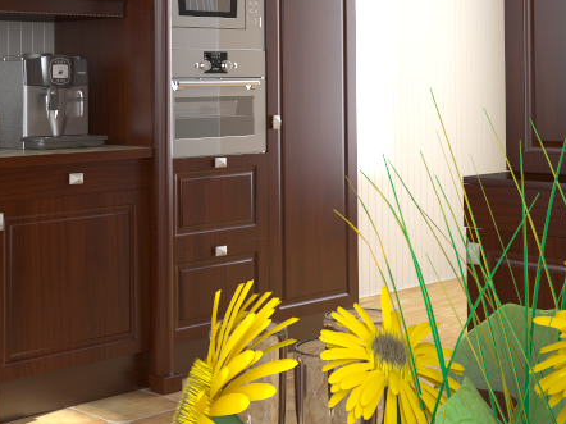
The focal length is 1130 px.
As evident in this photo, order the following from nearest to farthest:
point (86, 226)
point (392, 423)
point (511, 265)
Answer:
point (392, 423) → point (511, 265) → point (86, 226)

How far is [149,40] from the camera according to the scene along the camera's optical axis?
3782 mm

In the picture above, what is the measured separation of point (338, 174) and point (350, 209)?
0.51 feet

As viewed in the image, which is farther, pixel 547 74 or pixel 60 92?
pixel 60 92

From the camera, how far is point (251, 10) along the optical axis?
4.11 meters

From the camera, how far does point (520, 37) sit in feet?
9.24

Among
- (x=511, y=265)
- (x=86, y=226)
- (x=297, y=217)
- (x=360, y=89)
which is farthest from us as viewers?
(x=360, y=89)

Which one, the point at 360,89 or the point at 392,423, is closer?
the point at 392,423

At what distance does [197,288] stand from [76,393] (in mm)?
565

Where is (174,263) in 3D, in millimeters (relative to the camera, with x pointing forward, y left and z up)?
(3940, 372, -172)

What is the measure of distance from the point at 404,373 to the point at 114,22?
3622mm

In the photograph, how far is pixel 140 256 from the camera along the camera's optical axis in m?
3.83

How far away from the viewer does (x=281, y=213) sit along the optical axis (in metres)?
4.30

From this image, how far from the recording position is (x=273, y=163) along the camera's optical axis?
424 cm

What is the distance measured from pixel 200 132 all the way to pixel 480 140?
8.41 ft

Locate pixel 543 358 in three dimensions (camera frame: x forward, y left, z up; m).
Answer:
(0.45, -0.10, -0.06)

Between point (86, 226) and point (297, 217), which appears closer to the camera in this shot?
point (86, 226)

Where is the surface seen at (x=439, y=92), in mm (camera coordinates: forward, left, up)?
(5865, -815, 617)

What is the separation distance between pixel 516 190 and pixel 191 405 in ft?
7.88

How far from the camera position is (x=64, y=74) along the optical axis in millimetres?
3788

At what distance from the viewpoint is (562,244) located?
261 cm

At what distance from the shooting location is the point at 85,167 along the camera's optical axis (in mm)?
3637

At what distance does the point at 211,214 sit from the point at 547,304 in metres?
1.65
